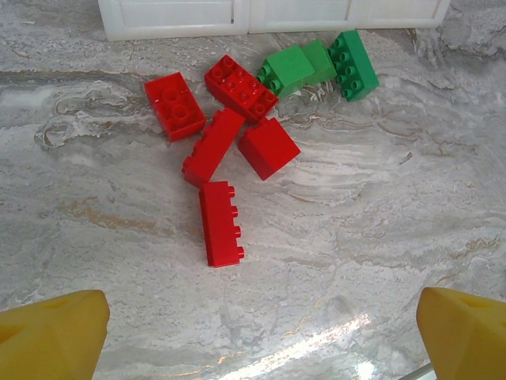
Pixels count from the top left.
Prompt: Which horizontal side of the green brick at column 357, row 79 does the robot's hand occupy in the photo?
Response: left

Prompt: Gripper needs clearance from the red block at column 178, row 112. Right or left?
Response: right

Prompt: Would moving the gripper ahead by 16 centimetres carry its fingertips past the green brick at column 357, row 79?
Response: no

